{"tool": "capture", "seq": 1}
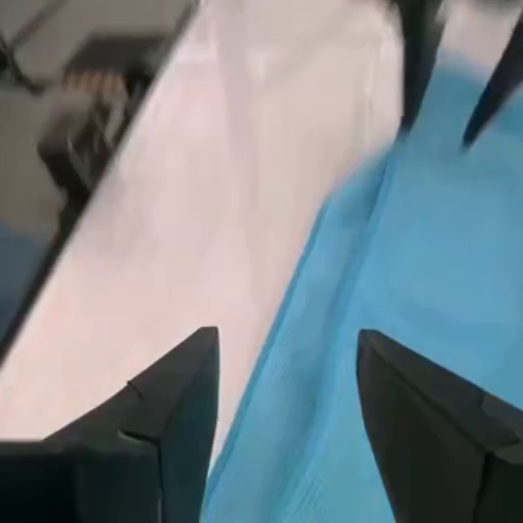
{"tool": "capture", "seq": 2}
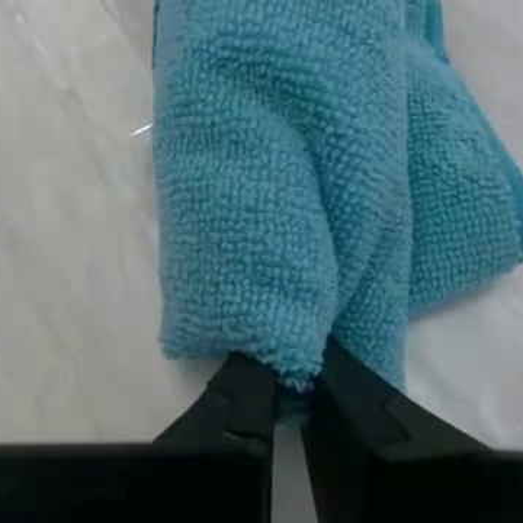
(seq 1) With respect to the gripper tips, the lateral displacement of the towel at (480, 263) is 0.121 m to the right.
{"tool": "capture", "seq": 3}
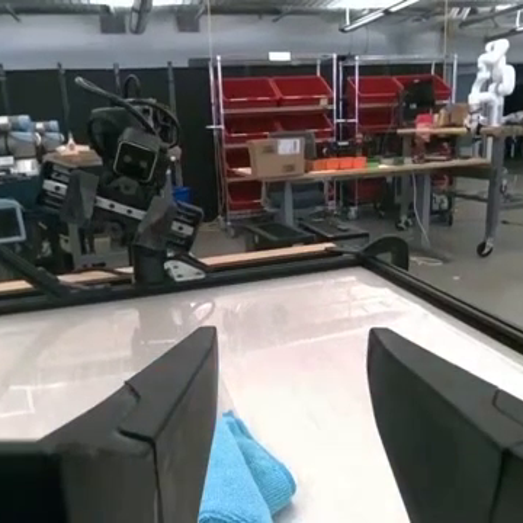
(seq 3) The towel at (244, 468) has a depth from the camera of 0.311 m.
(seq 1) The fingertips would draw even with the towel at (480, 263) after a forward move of 0.152 m.
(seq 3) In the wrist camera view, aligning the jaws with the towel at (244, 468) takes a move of 0.013 m to the left and 0.182 m down.
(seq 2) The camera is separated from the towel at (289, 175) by 0.098 m.
